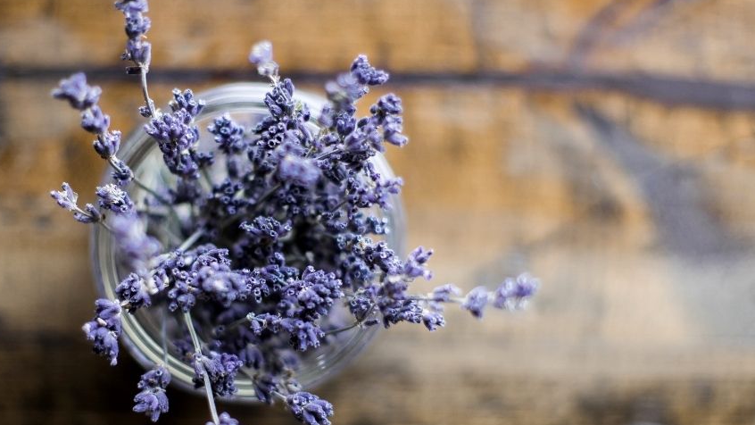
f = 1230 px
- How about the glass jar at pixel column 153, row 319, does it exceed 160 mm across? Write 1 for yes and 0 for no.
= 0
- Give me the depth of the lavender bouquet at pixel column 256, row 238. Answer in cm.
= 31.0
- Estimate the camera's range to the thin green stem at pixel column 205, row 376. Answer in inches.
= 11.9
